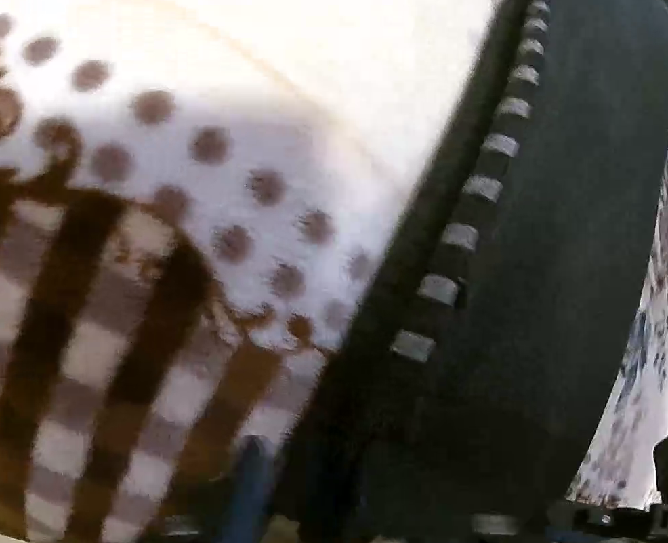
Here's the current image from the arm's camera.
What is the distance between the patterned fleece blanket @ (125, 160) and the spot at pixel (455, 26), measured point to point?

Roughly 13.5 centimeters.

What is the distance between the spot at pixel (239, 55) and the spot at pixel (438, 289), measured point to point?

Roughly 9.5 centimeters.

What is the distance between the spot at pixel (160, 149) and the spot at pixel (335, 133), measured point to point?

Roughly 5.3 centimeters.

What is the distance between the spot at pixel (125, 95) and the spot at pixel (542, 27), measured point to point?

Roughly 18.2 centimeters.

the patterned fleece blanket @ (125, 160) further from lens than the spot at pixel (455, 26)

No

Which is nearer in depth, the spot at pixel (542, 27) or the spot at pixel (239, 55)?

I'd say the spot at pixel (239, 55).

